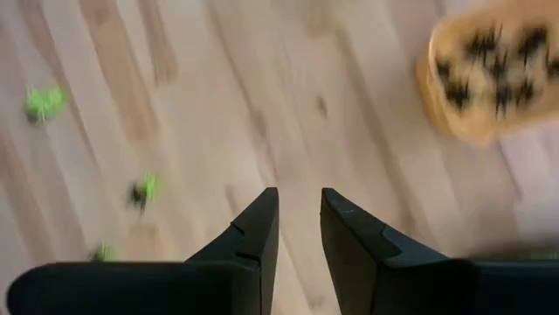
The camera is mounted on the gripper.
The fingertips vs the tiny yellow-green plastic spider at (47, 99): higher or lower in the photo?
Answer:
In the photo, the fingertips appear lower than the tiny yellow-green plastic spider at (47, 99).
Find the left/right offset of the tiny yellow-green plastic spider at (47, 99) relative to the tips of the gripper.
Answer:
About 27.6 centimetres to the left, I think.
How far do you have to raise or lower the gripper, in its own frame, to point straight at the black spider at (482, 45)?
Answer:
About 6.1 centimetres up.
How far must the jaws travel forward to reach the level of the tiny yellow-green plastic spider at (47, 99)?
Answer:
Close to 22.9 centimetres.
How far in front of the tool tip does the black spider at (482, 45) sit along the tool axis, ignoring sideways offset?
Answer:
Something like 18.7 centimetres.
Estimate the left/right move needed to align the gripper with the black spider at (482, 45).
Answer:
18.1 centimetres to the right to line up with the black spider at (482, 45).
